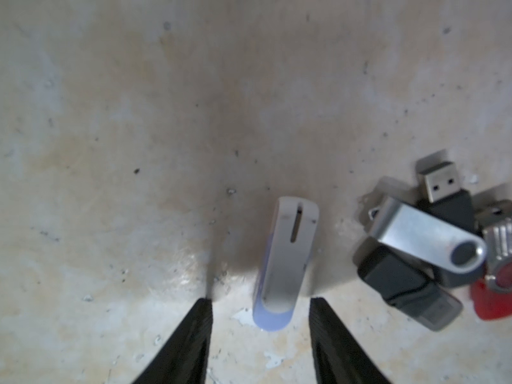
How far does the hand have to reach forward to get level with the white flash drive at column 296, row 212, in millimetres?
12 millimetres.
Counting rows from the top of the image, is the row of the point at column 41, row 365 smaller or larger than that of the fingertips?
Larger.
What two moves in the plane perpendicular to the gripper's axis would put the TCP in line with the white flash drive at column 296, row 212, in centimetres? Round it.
2 centimetres right; 4 centimetres up.
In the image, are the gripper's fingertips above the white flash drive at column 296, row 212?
No.
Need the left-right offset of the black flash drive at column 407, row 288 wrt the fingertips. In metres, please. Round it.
0.07 metres right.
